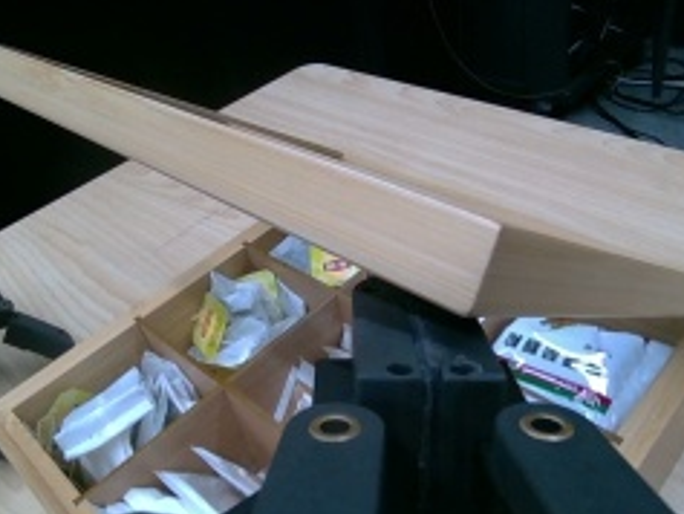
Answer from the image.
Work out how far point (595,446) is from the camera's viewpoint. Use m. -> approximately 0.065 m
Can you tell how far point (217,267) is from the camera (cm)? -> approximately 33.0 cm
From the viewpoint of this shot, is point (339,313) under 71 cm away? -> yes
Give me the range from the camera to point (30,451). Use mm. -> approximately 251 mm
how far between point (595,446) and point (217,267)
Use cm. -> approximately 28.0 cm
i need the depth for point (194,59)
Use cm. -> approximately 119.2 cm
